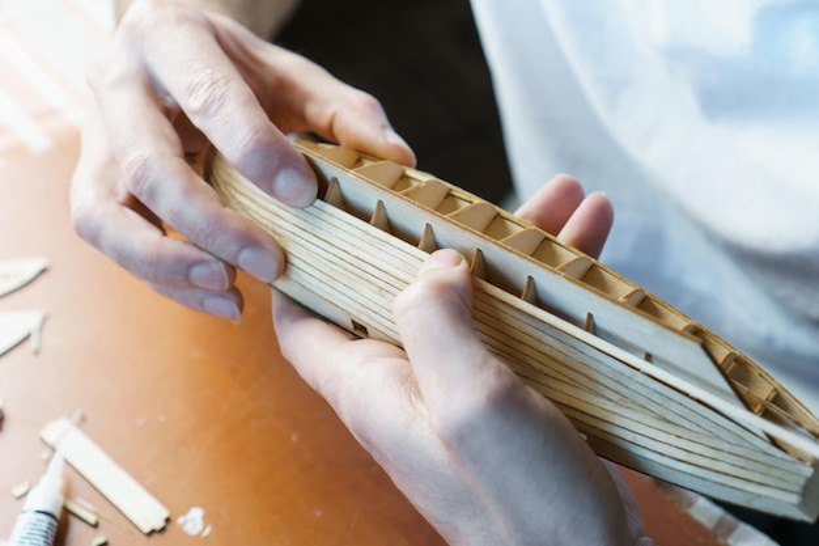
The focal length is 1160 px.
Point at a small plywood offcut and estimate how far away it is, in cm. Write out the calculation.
Position in the image: (106, 475)
Opposite edges: (49, 423), (164, 527)
Span in the image = √((164 - 49)² + (527 - 423)²) = 155 px
Real span ≈ 5.2 cm
Depth = focal length · real span / span in the image = 1160 · 5.2 / 155 = 38.9 cm
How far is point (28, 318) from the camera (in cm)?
44.0
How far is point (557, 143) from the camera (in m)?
0.501
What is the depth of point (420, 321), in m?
0.317
